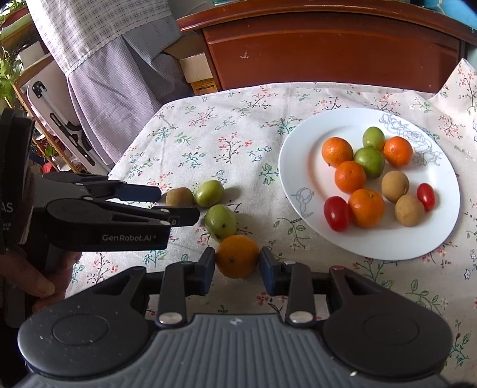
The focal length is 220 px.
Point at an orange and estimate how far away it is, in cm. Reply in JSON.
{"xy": [237, 253], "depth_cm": 13.6}
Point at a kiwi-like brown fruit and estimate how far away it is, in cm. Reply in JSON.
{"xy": [410, 209], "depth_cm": 13.8}
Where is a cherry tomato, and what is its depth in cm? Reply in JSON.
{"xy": [335, 208], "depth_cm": 15.6}
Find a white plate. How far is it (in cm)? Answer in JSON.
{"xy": [307, 178], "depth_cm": 20.4}
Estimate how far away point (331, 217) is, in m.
0.156
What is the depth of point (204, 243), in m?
0.203
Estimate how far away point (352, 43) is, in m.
0.229
